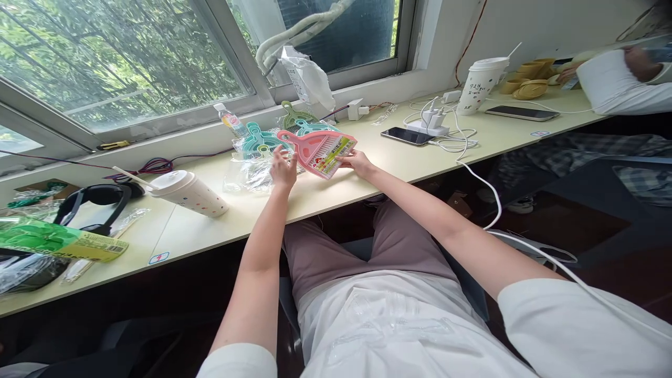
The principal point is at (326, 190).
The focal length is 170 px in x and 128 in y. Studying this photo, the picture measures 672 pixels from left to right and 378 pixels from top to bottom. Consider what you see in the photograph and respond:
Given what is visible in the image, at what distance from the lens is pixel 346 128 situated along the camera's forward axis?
2.401 feet

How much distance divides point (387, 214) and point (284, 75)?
38.14 inches

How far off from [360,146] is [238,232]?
0.632m

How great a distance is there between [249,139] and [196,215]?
364 mm

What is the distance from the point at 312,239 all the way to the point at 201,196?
1.134 ft

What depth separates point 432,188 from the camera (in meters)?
1.074

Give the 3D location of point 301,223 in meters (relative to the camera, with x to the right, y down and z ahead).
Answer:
(-0.094, 0.168, 0.634)

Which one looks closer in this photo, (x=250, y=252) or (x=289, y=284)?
(x=250, y=252)

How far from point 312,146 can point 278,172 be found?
13.3 centimetres

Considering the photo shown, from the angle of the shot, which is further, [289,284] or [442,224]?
[289,284]

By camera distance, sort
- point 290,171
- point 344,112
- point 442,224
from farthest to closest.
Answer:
1. point 344,112
2. point 290,171
3. point 442,224

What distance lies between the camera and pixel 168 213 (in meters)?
0.480

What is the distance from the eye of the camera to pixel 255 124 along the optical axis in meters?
0.602

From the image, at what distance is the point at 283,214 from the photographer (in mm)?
351

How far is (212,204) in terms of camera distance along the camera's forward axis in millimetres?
395

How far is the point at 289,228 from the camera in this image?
62.4 cm

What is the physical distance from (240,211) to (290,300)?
329 millimetres

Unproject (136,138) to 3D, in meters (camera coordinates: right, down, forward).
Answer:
(-0.749, -0.266, 0.655)

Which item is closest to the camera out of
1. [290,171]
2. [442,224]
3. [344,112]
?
[442,224]

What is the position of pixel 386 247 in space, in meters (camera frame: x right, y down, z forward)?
(0.170, 0.218, 0.478)

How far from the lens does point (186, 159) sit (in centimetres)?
76.0

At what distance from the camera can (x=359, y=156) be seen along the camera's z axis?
411mm

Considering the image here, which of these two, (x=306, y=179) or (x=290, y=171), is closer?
(x=290, y=171)
